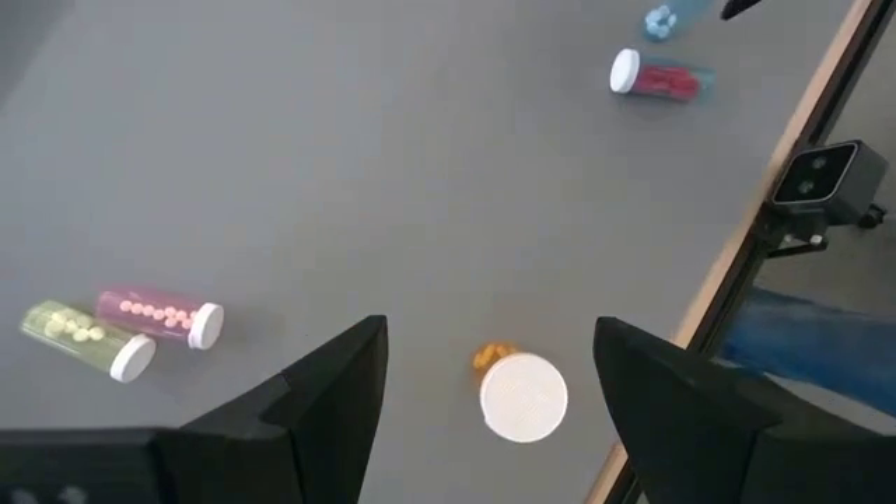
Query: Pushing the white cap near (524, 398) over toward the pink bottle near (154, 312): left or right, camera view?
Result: left
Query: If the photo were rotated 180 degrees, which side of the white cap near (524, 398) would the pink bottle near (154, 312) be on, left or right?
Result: right
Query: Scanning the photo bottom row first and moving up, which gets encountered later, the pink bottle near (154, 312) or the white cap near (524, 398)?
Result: the pink bottle
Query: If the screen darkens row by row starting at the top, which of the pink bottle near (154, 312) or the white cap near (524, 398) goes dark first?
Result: the pink bottle
